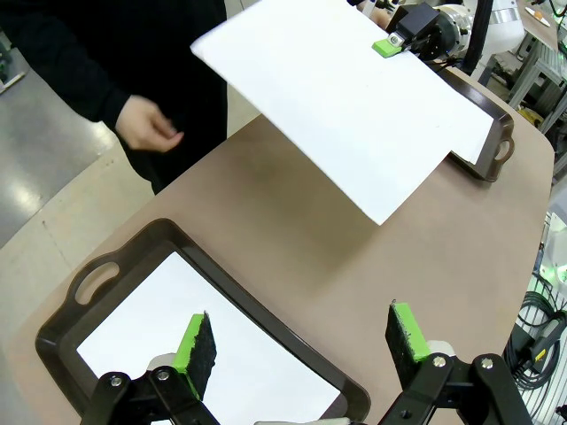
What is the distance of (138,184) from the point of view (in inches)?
60.24

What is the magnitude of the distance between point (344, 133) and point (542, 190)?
59.5cm

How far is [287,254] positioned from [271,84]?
0.783 feet

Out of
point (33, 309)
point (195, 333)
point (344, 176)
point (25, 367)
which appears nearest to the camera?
point (195, 333)

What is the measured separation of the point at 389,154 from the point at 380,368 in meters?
0.28

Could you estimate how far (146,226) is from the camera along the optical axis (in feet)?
1.41

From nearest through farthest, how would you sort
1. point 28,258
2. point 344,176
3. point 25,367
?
1. point 344,176
2. point 25,367
3. point 28,258

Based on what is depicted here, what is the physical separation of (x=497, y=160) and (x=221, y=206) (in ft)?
1.85

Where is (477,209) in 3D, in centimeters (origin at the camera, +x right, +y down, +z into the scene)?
(36.6, -1.3, 52.1)

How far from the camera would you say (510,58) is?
2383 mm

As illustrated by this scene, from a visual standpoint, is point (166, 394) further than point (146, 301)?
No

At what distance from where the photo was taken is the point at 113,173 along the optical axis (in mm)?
1555

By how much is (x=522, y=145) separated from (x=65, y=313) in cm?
99.4

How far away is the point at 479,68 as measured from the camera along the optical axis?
1.60 meters

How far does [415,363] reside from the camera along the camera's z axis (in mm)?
96

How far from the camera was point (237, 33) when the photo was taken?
33.5 centimetres

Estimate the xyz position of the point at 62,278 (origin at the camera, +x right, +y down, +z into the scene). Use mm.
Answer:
(-1067, 300, 1269)

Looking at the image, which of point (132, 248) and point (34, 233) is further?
point (34, 233)

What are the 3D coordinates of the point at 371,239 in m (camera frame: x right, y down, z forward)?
(0.137, 0.035, 0.477)

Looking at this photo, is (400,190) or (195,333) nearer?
(195,333)

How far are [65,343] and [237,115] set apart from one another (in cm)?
163.3

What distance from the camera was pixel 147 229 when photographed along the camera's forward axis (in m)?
0.43

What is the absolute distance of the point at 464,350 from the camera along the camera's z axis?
0.40 metres
